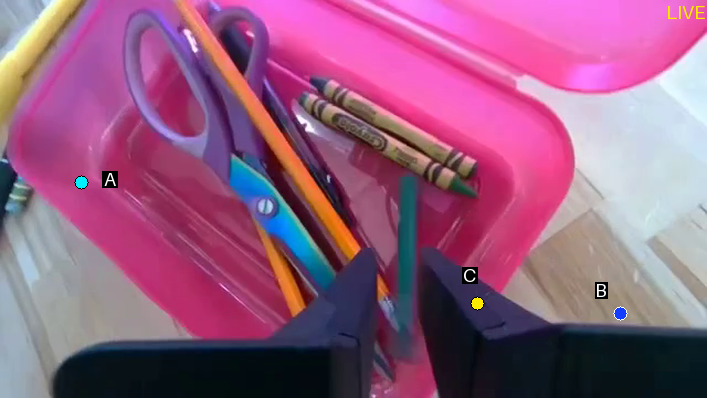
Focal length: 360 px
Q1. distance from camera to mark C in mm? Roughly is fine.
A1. 68

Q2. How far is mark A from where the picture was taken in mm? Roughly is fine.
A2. 196

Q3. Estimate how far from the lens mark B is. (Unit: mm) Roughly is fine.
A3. 134

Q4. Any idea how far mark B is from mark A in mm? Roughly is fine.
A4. 266

